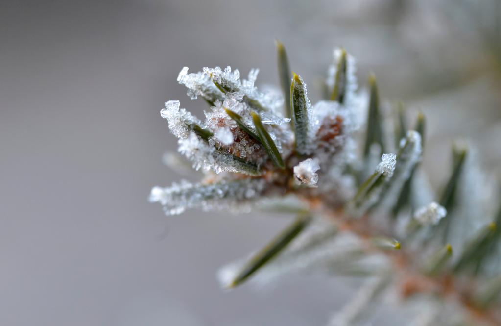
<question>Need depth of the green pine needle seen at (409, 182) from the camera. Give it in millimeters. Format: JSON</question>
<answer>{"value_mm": 76}</answer>
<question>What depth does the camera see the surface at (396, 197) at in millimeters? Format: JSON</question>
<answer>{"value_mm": 78}</answer>
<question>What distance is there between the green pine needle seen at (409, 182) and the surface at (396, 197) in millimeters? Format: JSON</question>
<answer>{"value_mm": 3}</answer>
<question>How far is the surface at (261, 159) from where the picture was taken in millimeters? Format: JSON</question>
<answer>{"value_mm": 65}</answer>
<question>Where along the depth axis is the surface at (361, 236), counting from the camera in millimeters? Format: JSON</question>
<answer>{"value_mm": 79}</answer>
